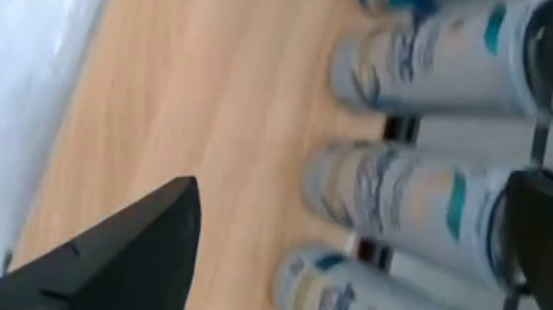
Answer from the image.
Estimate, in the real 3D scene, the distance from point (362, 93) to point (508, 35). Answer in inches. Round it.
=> around 4 inches
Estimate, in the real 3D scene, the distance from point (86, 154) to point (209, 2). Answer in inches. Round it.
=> around 4 inches
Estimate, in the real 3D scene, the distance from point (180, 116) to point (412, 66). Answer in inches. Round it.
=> around 5 inches
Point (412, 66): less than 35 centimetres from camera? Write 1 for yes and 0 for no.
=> 1
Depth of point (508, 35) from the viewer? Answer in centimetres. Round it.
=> around 20 centimetres
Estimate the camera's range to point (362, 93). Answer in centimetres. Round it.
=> around 30 centimetres
